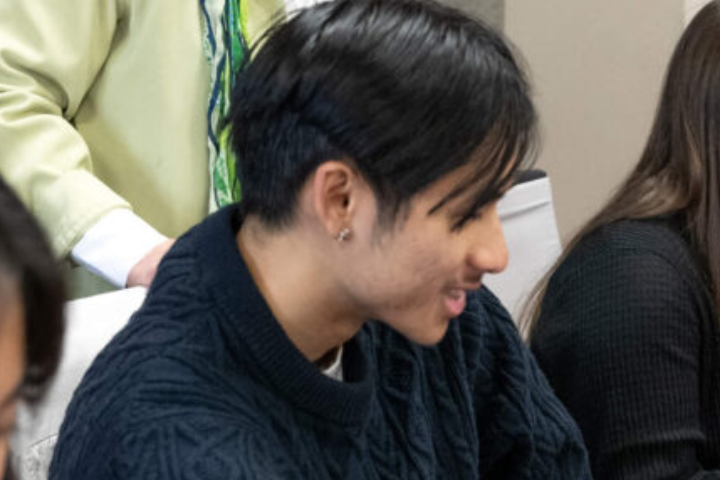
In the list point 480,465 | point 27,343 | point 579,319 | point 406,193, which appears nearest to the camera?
point 27,343

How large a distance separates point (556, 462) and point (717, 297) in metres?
0.40

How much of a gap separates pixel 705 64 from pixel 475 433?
2.07 ft

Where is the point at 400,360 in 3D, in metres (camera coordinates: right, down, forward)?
(0.03, 0.09, 1.32)

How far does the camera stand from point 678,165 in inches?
72.2

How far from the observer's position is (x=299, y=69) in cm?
118

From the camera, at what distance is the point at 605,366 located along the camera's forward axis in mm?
1702

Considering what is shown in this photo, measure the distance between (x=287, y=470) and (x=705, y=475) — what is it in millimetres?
654

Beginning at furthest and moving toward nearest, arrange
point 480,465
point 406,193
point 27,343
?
point 480,465 → point 406,193 → point 27,343

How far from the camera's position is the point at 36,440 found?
1.27 metres

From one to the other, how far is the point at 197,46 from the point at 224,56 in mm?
30

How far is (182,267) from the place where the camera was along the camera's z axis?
1.21m

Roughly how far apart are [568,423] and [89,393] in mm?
475

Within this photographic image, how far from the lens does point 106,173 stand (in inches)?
74.7

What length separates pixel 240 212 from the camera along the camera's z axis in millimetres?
1249

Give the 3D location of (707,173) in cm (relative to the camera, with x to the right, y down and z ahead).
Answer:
(37, -7, 181)

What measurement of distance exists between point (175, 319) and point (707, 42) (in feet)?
2.84

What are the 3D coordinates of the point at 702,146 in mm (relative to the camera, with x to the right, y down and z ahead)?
(370, -100, 1817)

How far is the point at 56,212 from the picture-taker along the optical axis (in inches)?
68.3

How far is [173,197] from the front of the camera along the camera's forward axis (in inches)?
73.9

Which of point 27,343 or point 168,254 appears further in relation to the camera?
point 168,254

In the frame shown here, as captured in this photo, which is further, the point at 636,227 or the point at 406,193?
the point at 636,227

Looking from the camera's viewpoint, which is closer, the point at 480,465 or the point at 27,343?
the point at 27,343
